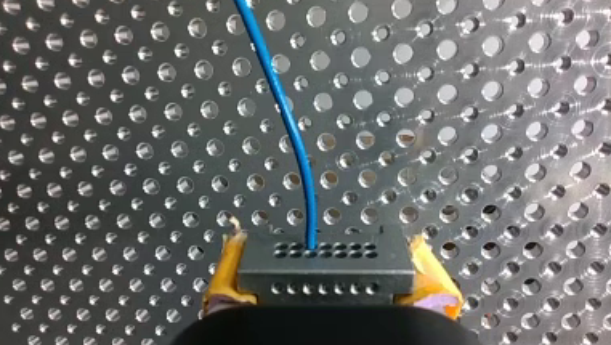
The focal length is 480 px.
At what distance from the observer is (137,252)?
11.26 inches

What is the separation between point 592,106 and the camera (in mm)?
219

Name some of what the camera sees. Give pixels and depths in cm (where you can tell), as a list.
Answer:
- cable (287, 114)
- connector (326, 278): 10.8 cm

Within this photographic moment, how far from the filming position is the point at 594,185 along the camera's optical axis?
22.8cm

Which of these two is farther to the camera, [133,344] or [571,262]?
[133,344]

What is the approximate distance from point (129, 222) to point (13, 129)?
0.269 ft

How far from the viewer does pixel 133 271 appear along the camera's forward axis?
0.288 m

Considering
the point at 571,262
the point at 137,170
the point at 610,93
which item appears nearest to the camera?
the point at 610,93

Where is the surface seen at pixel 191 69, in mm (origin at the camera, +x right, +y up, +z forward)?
(-58, 52, 250)

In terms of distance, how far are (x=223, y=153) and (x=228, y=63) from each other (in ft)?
0.153

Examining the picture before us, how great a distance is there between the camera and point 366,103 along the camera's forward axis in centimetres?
23.8

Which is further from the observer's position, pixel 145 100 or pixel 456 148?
pixel 145 100

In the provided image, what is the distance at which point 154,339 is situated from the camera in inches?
11.73

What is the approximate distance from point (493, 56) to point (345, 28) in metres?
0.070

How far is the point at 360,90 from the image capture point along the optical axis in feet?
0.777

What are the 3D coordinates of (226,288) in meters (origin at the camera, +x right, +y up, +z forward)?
(-0.018, -0.027, 0.113)

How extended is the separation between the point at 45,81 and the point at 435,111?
0.207 meters

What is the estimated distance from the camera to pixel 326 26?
0.233 metres
